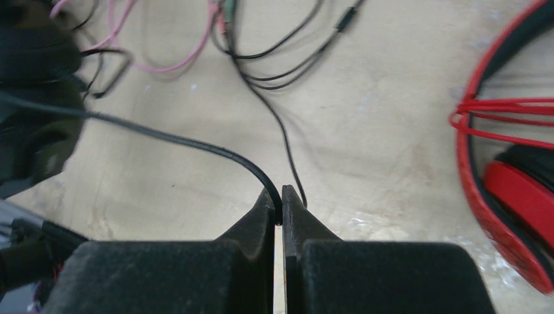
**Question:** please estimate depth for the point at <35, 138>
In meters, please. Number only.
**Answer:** 0.176

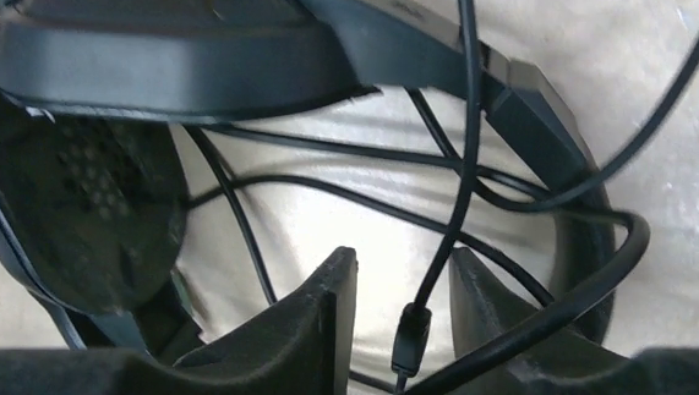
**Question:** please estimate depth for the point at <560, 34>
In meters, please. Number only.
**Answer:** 0.141

